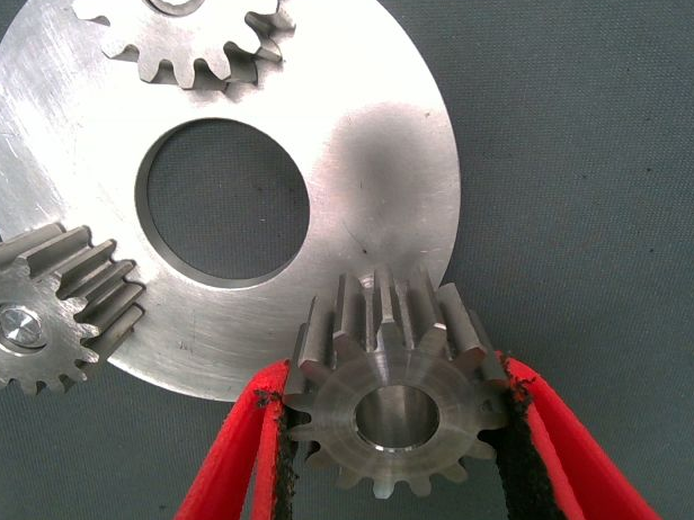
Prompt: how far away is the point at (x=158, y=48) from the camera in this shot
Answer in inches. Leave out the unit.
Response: 3.3

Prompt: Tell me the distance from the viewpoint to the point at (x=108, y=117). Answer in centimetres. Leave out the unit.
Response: 11.4

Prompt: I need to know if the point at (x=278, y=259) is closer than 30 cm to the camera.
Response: yes

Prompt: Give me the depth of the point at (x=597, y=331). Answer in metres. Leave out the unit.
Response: 0.140

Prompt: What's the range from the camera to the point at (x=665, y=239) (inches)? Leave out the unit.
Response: 5.1

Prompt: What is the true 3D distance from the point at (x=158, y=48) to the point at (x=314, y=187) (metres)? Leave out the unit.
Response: 0.049

